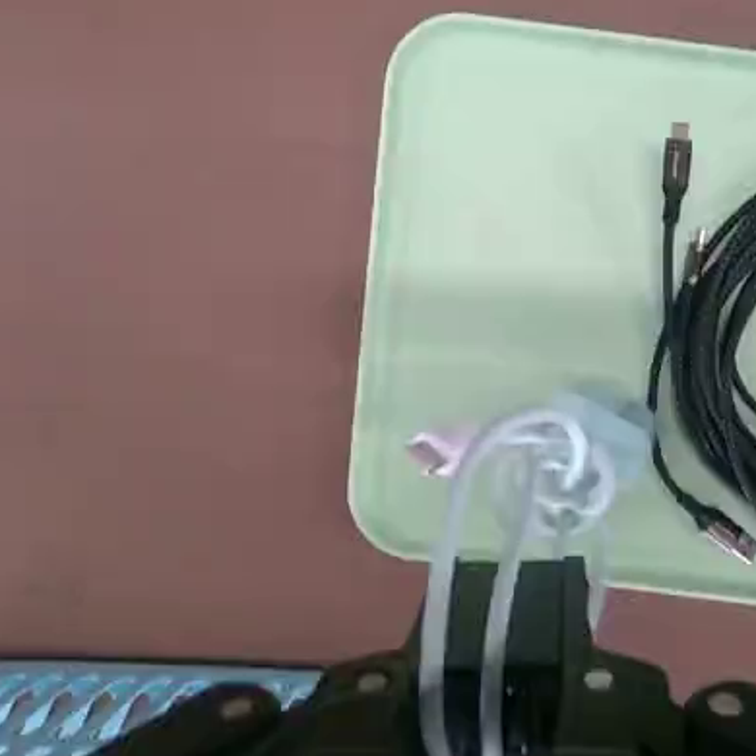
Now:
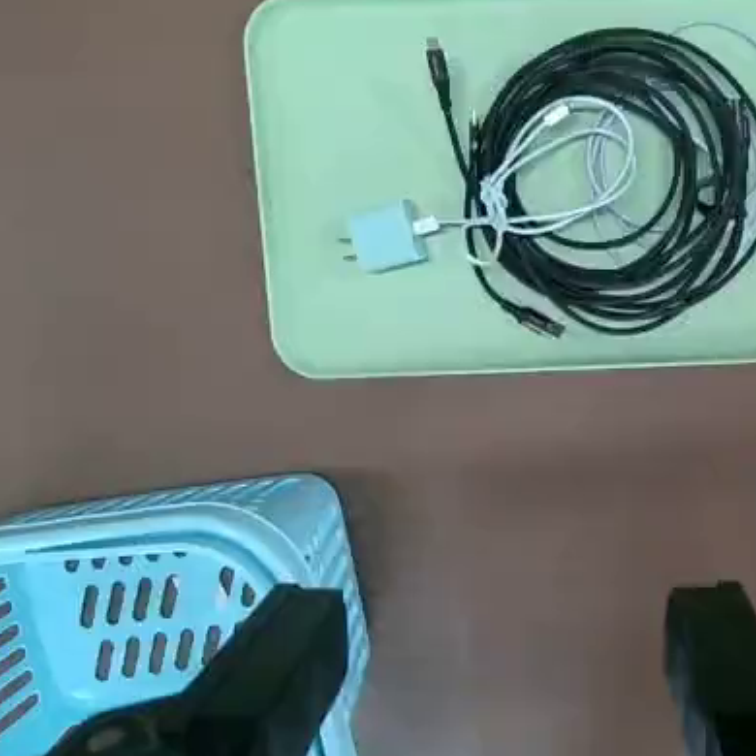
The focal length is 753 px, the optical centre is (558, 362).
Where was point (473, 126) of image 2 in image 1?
[696, 251]
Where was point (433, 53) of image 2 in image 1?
[676, 144]
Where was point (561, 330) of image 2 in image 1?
[755, 549]
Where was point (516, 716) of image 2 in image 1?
out of view
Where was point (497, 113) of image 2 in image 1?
[729, 241]
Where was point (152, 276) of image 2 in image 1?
[191, 373]
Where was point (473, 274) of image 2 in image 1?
[648, 449]
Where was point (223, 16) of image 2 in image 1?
[362, 30]
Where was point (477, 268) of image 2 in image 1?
[654, 442]
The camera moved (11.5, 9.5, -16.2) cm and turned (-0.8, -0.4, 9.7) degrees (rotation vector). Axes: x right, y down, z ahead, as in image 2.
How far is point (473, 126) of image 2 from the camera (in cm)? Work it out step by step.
In image 1: (696, 251)
Lens distortion: small
With the camera's turn undone = (696, 251) rotated by (0.8, 0.4, -9.7) degrees = (680, 218)
Parallax in x = 680 - 473 = 207 px
Pixels from centre = 680 - 558 = 122 px
Depth = (focal length × move right - pixels from centre × move ahead) / parallax = (753 × 11.5 - 122 × (-16.2)) / 207 = (8659.5 - (-1976.4)) / 207 = 10635.9 / 207 = 51.4 cm
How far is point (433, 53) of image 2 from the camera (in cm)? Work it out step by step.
In image 1: (676, 144)
Lens distortion: small
With the camera's turn undone = (676, 144) rotated by (0.8, 0.4, -9.7) degrees = (642, 115)
Parallax in x = 642 - 433 = 209 px
Pixels from centre = 642 - 558 = 84 px
Depth = (focal length × move right - pixels from centre × move ahead) / parallax = (753 × 11.5 - 84 × (-16.2)) / 209 = (8659.5 - (-1360.8)) / 209 = 10020.3 / 209 = 47.9 cm
